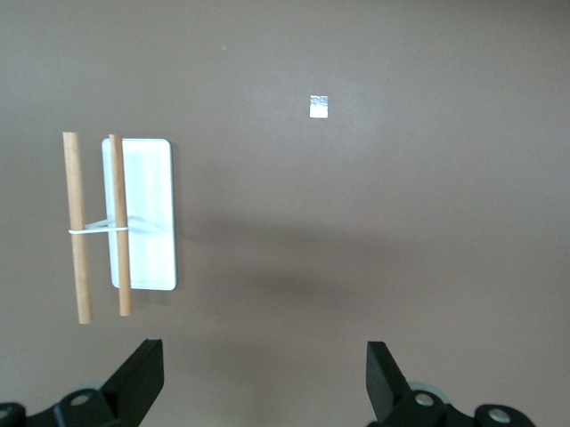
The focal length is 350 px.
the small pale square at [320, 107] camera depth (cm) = 49.8
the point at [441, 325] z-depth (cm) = 53.8
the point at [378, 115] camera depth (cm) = 49.3
